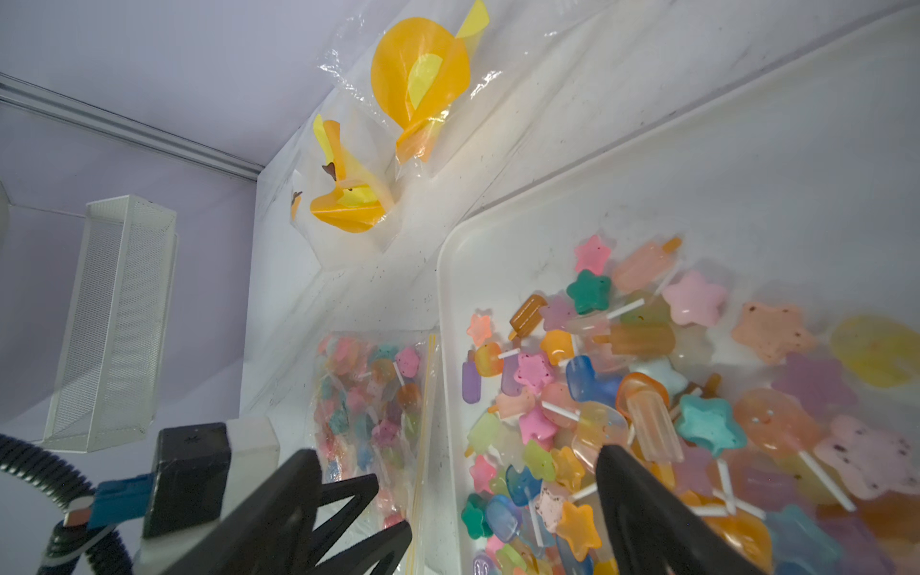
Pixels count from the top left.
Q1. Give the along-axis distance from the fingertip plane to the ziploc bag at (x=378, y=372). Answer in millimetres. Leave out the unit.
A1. 176

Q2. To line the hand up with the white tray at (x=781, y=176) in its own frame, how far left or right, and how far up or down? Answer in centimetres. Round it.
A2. 14 right / 6 up

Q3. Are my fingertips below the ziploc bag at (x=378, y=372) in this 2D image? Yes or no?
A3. yes

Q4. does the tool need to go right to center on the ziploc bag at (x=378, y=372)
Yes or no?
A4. no

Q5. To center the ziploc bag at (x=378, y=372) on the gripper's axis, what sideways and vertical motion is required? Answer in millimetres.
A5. 73 left / 123 down

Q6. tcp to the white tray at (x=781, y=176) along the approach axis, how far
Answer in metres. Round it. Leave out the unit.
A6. 0.08

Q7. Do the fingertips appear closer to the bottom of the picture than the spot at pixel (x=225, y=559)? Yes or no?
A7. no

